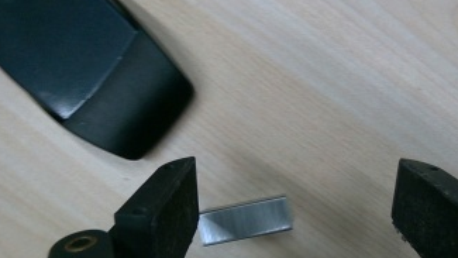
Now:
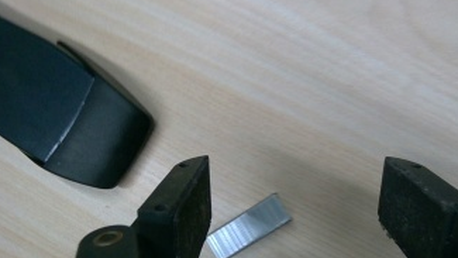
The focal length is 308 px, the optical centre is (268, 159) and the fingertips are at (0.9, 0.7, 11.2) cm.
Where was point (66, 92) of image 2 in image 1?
[102, 42]
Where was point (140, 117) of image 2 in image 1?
[179, 85]
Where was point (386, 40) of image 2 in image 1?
out of view
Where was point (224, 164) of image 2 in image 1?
[267, 151]
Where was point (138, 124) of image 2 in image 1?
[177, 93]
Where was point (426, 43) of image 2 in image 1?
out of view
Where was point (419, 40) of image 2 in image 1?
out of view
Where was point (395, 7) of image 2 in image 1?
out of view
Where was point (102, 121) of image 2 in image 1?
[137, 83]
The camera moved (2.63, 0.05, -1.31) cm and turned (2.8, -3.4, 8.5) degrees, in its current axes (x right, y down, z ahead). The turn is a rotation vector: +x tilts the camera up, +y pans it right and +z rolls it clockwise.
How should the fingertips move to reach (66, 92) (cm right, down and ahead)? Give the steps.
In image 1: (102, 42)
Lens distortion: small
Without the rotation = (102, 42) rotated by (-2.8, 3.4, -8.5) degrees = (114, 85)
Parallax in x = 114 - 66 = 48 px
Pixels from centre = 114 - 268 = -154 px
Depth = (focal length * move right - pixels from centre * move ahead) / parallax = (308 * 2.63 - (-154) * (-1.31)) / 48 = (810.04 - 201.74) / 48 = 608.3 / 48 = 12.7 cm
Right of the camera = (x - centre x) * depth / focal length = (66 - 268) * 12.7 / 308 = -8.3 cm
Down from the camera = (y - centre y) * depth / focal length = (92 - 159) * 12.7 / 308 = -2.8 cm
From the fingertips = (right, down, depth) - fingertips = (-8.3, -2.8, 12.7) - (0.9, 0.7, 11.2) = (-9.2, -3.5, 1.5) cm
Would the fingertips close on that exact spot? no
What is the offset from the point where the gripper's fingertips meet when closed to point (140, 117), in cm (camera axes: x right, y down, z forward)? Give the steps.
In image 1: (179, 85)
Lens distortion: small
Without the rotation = (179, 85) rotated by (-2.8, 3.4, -8.5) degrees = (191, 114)
Parallax in x = 191 - 140 = 51 px
Pixels from centre = 191 - 268 = -77 px
Depth = (focal length * move right - pixels from centre * move ahead) / parallax = (308 * 2.63 - (-77) * (-1.31)) / 51 = (810.04 - 100.87) / 51 = 709.17 / 51 = 13.9 cm
Right of the camera = (x - centre x) * depth / focal length = (140 - 268) * 13.9 / 308 = -5.8 cm
Down from the camera = (y - centre y) * depth / focal length = (117 - 159) * 13.9 / 308 = -1.9 cm
From the fingertips = (right, down, depth) - fingertips = (-5.8, -1.9, 13.9) - (0.9, 0.7, 11.2) = (-6.7, -2.6, 2.7) cm
Would the fingertips close on that exact spot? no
